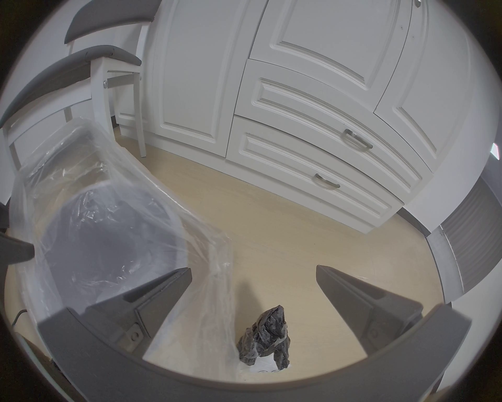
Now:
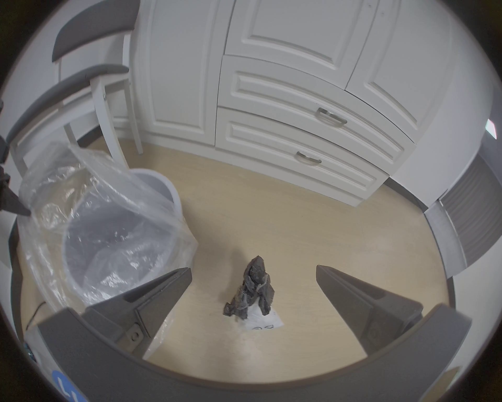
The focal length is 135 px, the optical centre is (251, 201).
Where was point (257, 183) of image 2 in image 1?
[268, 203]
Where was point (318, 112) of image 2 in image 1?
[344, 133]
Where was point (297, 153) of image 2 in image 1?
[316, 175]
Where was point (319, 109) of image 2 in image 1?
[346, 130]
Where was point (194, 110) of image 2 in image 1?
[207, 116]
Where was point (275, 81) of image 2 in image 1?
[302, 94]
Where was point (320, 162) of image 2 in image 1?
[338, 186]
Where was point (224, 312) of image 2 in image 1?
[228, 358]
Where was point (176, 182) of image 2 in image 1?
[178, 193]
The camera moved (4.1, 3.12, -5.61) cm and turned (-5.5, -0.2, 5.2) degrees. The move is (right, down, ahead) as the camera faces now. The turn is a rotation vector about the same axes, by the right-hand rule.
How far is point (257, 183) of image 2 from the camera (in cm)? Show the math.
Same point in image 1: (268, 203)
Lens distortion: small
Corrected for the turn = (268, 203) rotated by (5.5, 0.2, -5.2) degrees = (268, 188)
Shift in x = 268 − 257 = 11 px
Pixels from centre = 268 − 251 = 17 px
Depth = (focal length × move right − pixels from centre × move ahead) / shift = (135 × 4.1 − 17 × (-5.61)) / 11 = (553.5 − (-95.37)) / 11 = 648.87 / 11 = 59.0 cm
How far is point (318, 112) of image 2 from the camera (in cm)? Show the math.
Same point in image 1: (344, 133)
Lens distortion: too large to triangulate
Estimated depth ≈ 37.0 cm
